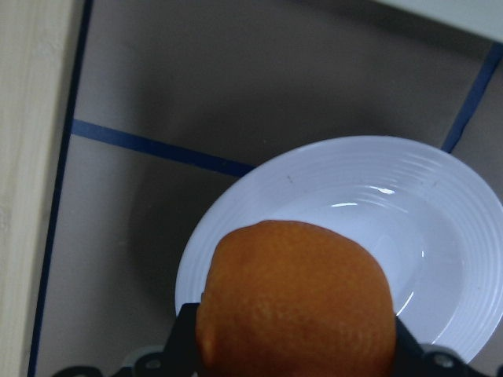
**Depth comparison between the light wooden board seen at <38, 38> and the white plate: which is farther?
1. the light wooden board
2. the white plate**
2. the white plate

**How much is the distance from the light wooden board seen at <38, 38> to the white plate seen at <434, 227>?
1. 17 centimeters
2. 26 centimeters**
2. 26 centimeters

